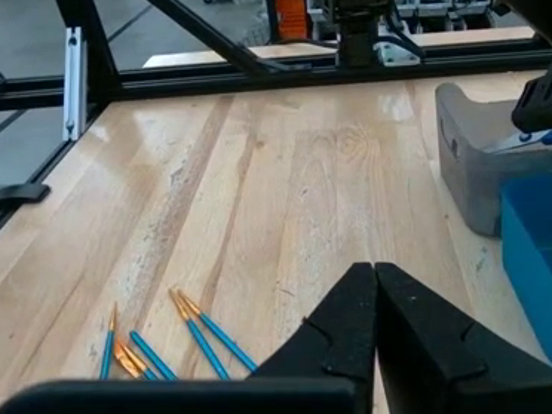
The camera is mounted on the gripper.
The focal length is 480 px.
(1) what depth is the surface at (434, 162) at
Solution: about 0.471 m
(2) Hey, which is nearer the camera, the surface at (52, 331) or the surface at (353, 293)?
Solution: the surface at (353, 293)
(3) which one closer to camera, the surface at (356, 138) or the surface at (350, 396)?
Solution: the surface at (350, 396)
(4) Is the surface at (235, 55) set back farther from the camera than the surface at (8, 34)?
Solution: no
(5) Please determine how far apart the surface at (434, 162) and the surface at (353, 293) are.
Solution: about 0.416 m
